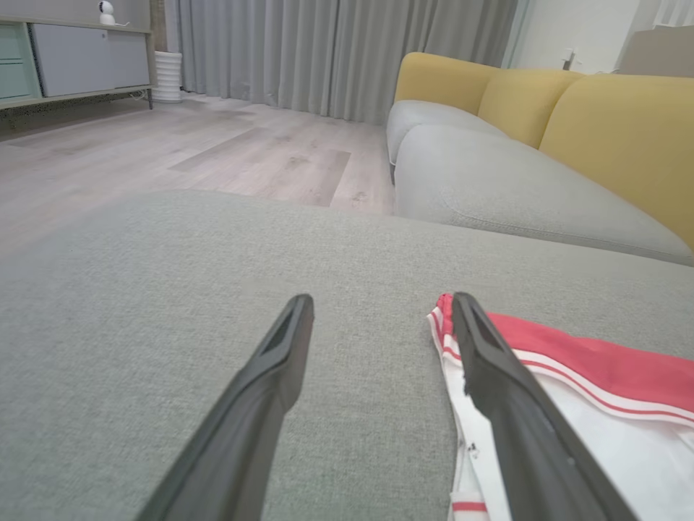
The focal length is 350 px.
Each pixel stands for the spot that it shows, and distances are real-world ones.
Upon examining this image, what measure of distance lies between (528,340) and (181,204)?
1.282 feet

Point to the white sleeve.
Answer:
(612, 448)

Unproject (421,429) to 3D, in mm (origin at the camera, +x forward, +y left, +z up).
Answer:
(184, -40, -92)

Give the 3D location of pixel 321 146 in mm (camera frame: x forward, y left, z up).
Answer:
(2433, 168, 768)

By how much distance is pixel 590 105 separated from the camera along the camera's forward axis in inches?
46.76

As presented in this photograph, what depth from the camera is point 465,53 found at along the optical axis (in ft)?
10.68

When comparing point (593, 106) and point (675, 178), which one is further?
point (593, 106)

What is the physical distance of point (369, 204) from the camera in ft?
5.15

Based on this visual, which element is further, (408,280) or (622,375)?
(408,280)

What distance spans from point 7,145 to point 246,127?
1.33 meters

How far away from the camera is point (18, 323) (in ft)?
0.76

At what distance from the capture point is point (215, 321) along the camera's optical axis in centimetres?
24.1

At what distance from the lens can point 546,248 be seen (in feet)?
1.39

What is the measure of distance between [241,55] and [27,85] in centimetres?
217.9

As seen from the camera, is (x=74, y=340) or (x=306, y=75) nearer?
(x=74, y=340)

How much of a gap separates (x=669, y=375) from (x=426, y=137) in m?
1.19

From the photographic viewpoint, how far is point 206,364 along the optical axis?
0.691ft

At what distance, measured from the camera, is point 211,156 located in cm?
188.9
